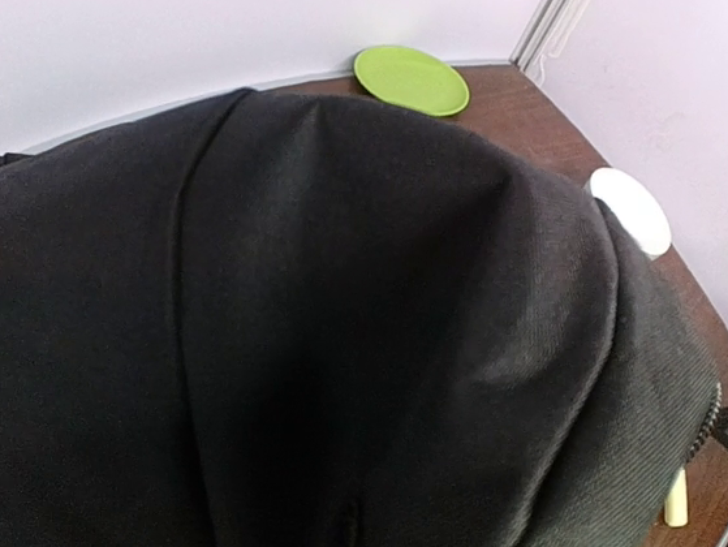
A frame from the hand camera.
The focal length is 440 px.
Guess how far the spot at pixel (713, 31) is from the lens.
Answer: Close to 39.9 centimetres.
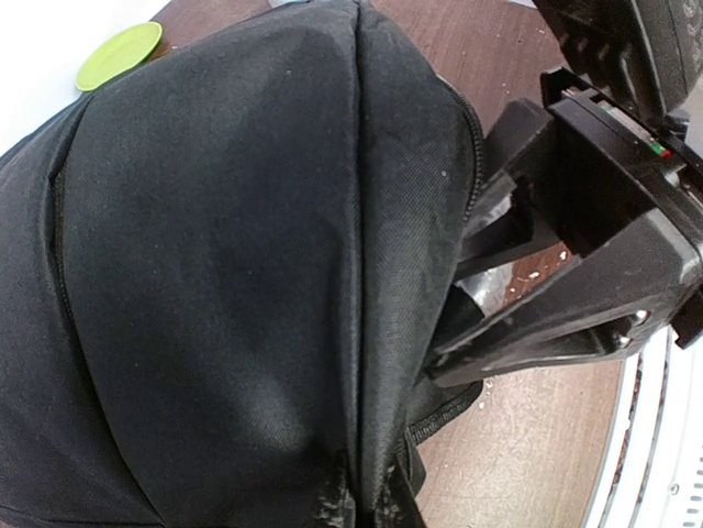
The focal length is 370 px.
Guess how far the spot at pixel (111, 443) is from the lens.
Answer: Close to 9.9 centimetres.
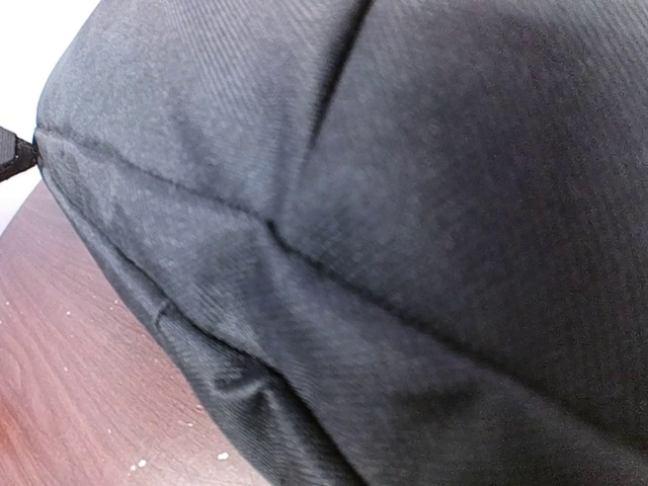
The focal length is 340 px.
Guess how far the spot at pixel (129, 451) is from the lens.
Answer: Close to 13.8 centimetres.
